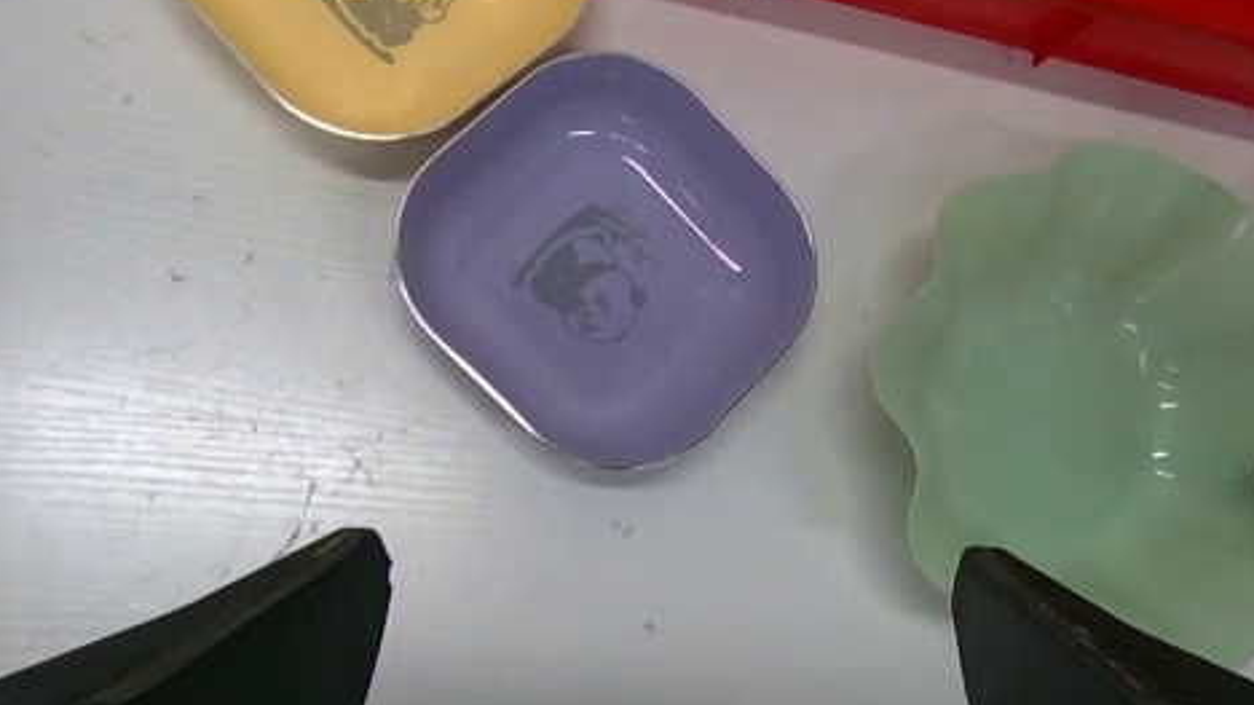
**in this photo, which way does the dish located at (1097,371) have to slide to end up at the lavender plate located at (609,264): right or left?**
left

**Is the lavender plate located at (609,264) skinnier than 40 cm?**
yes

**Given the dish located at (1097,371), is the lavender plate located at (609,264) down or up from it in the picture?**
up

